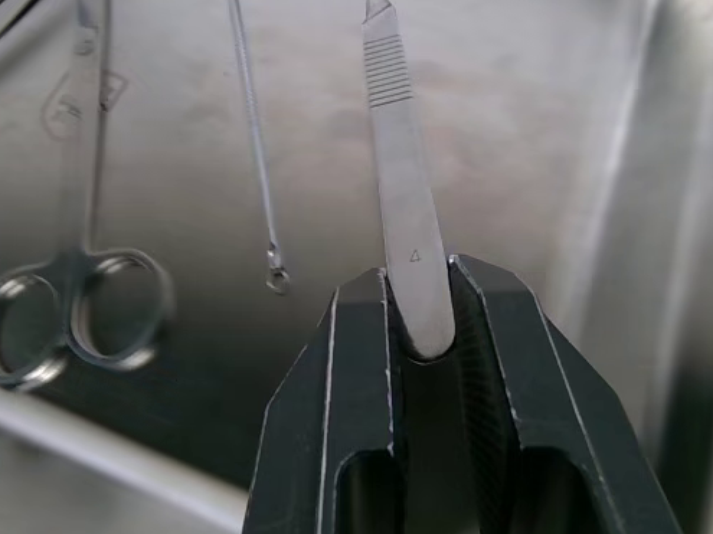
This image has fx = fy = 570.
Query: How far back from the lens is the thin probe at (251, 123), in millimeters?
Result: 128 mm.
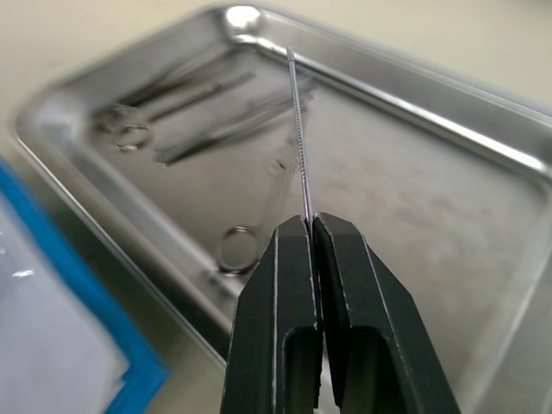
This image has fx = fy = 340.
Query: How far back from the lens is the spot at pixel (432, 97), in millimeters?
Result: 205 mm.
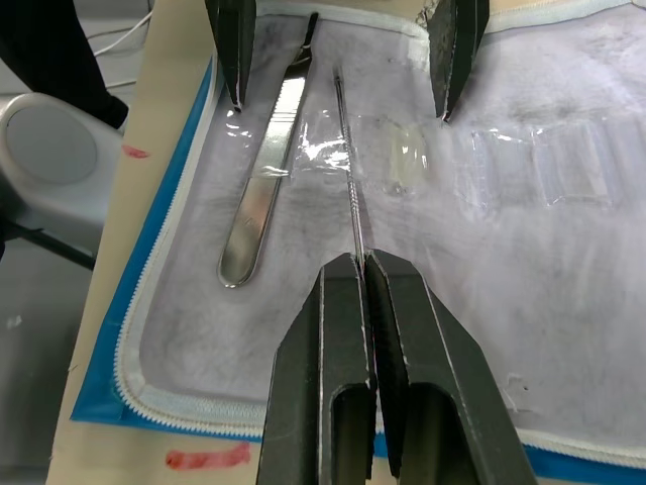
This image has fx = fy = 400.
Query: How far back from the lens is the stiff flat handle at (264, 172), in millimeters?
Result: 137 mm.
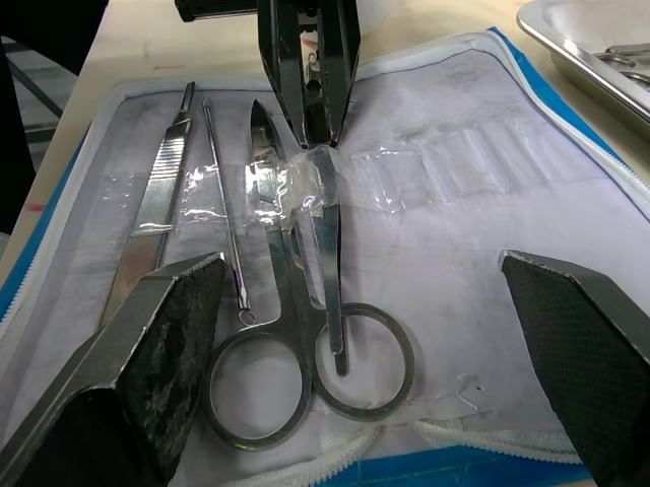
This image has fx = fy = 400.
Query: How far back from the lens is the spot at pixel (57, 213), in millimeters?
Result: 115 mm.
